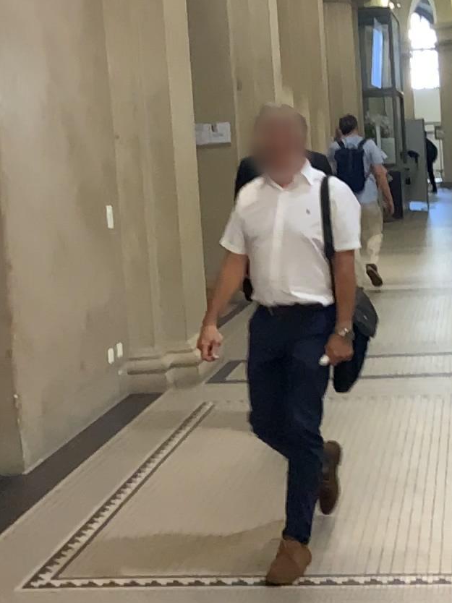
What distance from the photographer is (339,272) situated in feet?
14.2

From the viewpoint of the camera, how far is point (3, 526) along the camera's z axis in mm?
5092

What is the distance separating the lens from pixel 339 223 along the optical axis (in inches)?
169

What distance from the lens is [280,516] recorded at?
188 inches

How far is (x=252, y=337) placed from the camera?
448 cm

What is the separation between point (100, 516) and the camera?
16.7ft

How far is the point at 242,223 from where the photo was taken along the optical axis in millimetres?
4427
